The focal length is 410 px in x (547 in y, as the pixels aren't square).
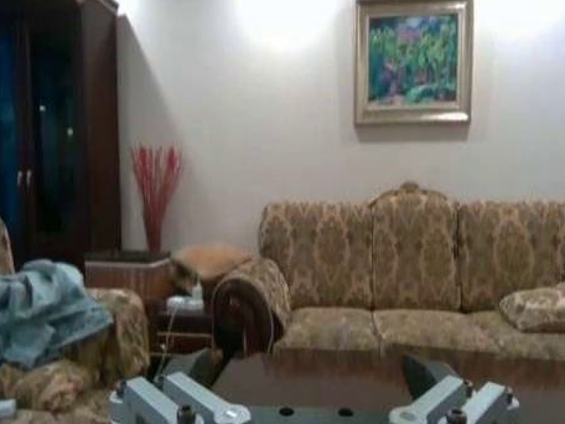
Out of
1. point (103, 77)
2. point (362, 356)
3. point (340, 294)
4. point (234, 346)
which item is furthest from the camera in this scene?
point (103, 77)

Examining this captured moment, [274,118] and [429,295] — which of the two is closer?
[429,295]

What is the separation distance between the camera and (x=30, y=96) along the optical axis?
290.2 centimetres

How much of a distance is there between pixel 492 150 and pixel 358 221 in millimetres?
1061

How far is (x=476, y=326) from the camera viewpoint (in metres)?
2.209

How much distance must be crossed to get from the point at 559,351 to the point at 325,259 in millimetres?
1330

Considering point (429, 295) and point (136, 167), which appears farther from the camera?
point (136, 167)

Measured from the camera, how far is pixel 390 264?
2603 mm

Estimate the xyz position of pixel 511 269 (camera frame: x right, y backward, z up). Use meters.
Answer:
(1.419, -2.460, -0.268)

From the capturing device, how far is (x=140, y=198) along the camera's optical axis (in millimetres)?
3245

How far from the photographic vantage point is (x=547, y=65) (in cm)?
277.6

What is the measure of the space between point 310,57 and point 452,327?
5.741 ft

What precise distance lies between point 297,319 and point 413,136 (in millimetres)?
1362

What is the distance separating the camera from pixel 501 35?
282.2cm

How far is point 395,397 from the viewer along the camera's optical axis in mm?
1291

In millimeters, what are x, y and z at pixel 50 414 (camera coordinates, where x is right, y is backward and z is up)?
(-788, -1346, -515)

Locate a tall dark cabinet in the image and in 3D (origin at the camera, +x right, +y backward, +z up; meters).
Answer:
[3, 125], at (-2.039, -2.950, 0.471)

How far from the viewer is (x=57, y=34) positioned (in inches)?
112.87
